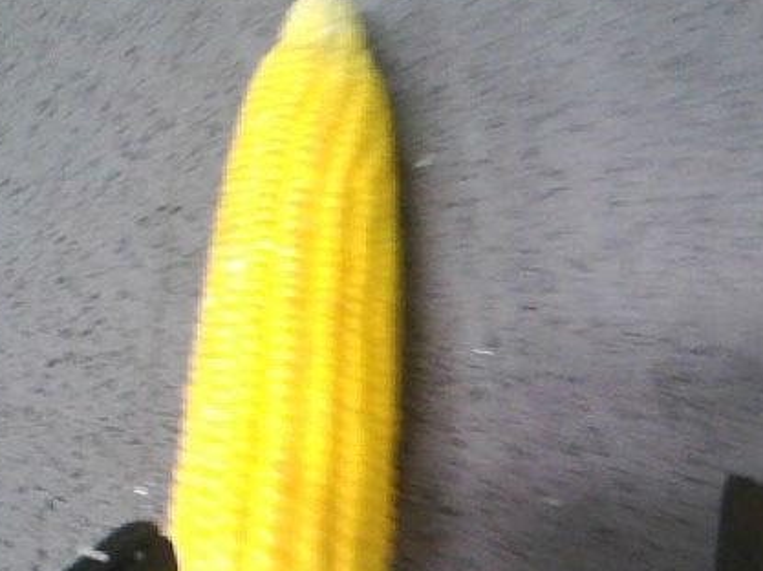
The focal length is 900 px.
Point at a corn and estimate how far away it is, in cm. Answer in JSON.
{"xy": [284, 482], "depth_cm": 19.8}
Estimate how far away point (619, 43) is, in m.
0.281
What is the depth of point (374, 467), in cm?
21.1
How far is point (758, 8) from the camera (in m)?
0.279
